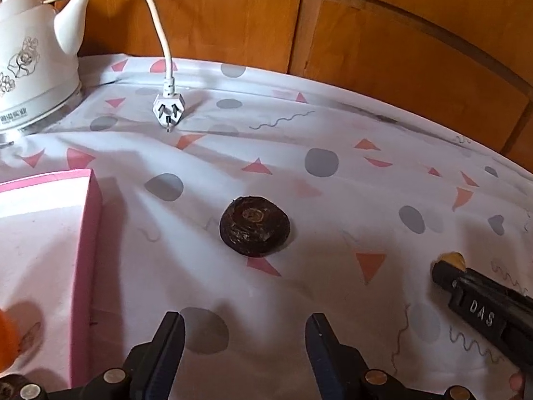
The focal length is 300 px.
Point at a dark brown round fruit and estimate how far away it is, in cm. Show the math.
Pixel: (255, 225)
Endpoints: (227, 208), (281, 246)
Span in pixels = √((281 - 227)² + (246 - 208)²) = 66 px
Physical span ≈ 4.2 cm
Distance = focal length × physical span / span in pixels = 300 × 4.2 / 66 = 19.1 cm
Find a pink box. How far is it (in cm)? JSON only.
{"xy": [87, 252], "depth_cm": 15.7}
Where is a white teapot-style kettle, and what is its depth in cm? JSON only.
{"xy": [18, 68], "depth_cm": 20.4}
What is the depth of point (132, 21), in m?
0.30
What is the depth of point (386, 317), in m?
0.18
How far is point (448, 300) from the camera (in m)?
0.19
